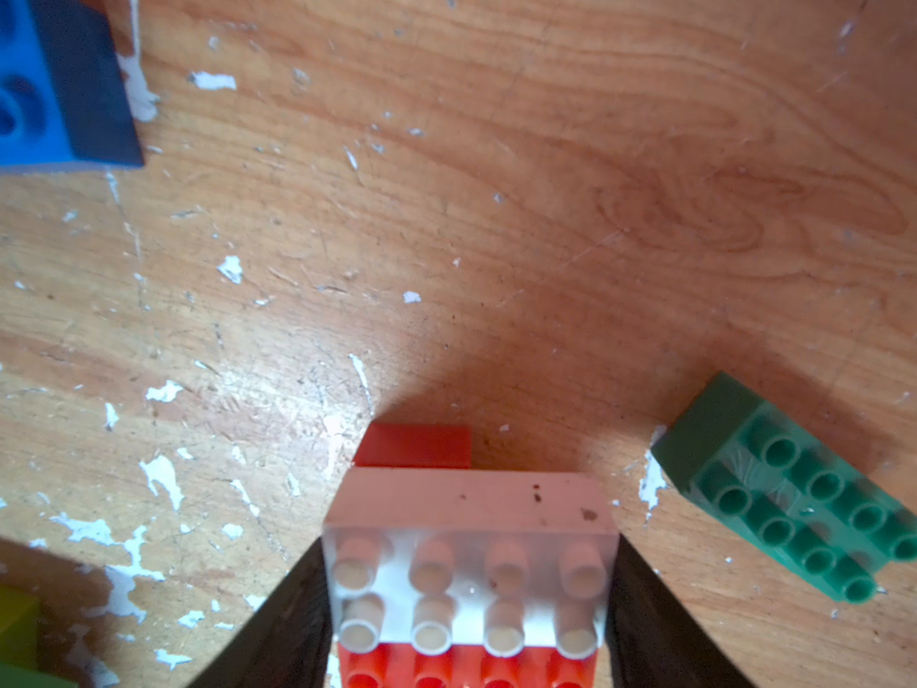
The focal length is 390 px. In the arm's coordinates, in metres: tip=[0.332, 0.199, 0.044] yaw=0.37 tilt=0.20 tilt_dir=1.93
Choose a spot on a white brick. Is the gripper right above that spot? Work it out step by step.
White brick: at (468, 507)
Where the gripper would land: (474, 556)
Gap right in the image ≈ -0.002 m
Gap up in the image ≈ 0.018 m
Image right, in the arm's axes = (cos(yaw), sin(yaw)) = (cos(0.37), sin(0.37)) = (0.932, 0.362)
Image up, in the arm's axes = (-sin(yaw), cos(yaw)) = (-0.362, 0.932)
Move = gap right × image right + gap up × image up = -0.002 × (0.932, 0.362) + 0.018 × (-0.362, 0.932) = (-0.008, 0.016) m
Goal = tip + move = (0.332, 0.199) + (-0.008, 0.016) = (0.324, 0.215) m
Length of the move = √((-0.008)² + 0.016²) = 0.018 m
Lined up (within 0.02 m)? 0.018 < 0.02, so yes
